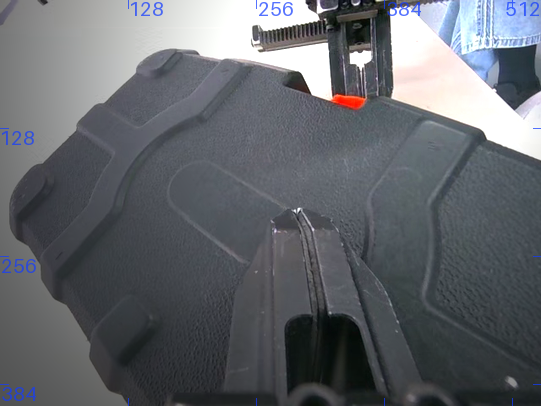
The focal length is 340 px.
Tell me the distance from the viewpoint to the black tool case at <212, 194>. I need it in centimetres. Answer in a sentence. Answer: The scene depth at the black tool case at <212, 194> is 13.1 centimeters.
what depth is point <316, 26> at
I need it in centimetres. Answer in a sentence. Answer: The estimated depth of point <316, 26> from the camera is 16.0 centimeters.
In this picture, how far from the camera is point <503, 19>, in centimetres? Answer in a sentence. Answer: The estimated depth of point <503, 19> from the camera is 66.5 centimeters.
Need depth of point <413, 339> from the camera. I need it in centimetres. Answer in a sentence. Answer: Point <413, 339> lies at roughly 8.9 centimeters from the camera.
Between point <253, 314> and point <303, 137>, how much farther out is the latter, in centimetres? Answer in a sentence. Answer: The extra depth of point <303, 137> over point <253, 314> is 7.1 centimeters.
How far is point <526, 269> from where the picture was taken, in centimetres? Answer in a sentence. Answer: From the lens, point <526, 269> is about 9.0 centimeters away.
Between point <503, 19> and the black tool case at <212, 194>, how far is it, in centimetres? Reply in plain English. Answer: Straight-line distance, the black tool case at <212, 194> to point <503, 19>: 81.6 centimeters.
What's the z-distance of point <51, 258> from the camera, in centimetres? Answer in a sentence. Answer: The camera is separated from point <51, 258> by 13.9 centimeters.
